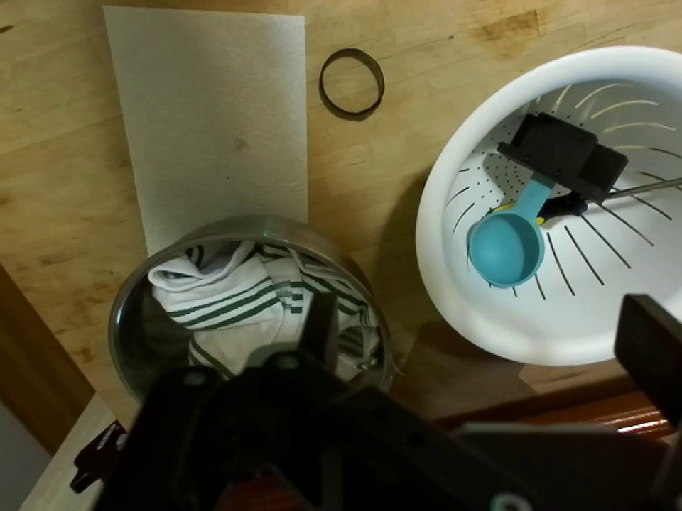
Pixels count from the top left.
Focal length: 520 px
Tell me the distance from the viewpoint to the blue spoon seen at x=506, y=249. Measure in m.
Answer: 0.496 m
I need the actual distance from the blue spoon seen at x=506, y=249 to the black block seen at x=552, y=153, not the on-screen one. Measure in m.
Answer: 0.106 m
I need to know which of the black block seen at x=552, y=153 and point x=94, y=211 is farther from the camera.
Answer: point x=94, y=211
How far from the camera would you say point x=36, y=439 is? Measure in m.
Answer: 1.905 m
